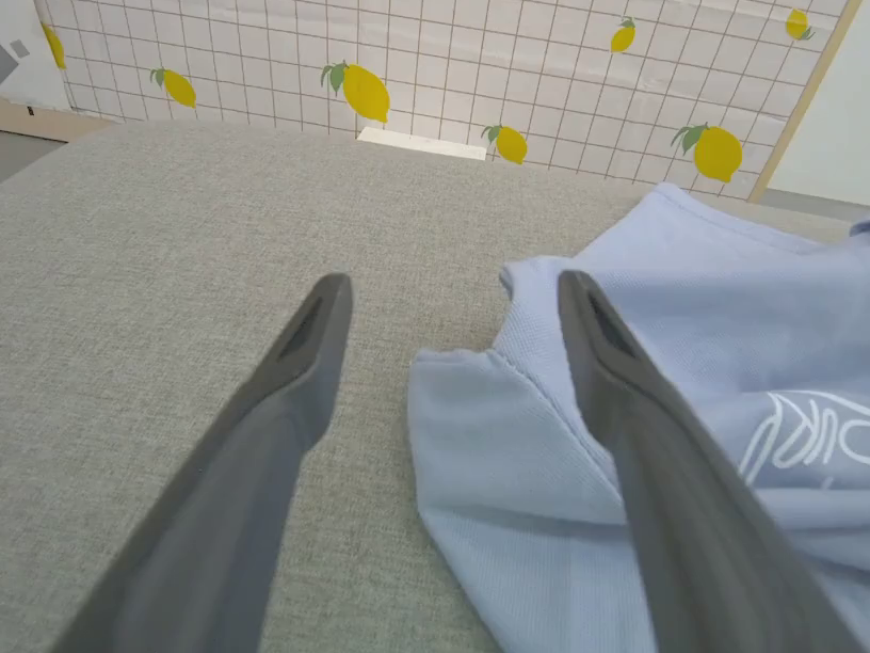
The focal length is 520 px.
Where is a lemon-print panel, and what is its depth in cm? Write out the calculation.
Location: (447, 16)
Opposite edges: (61, 43), (831, 43)
Span in pixels = 831 - 61 = 770 px
Actual span: about 123.4 cm
Distance = focal length * actual span / span in pixels = 520 * 123.4 / 770 = 83.3 cm
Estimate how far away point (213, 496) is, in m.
0.061
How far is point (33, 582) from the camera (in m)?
0.139
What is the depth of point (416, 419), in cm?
16.9
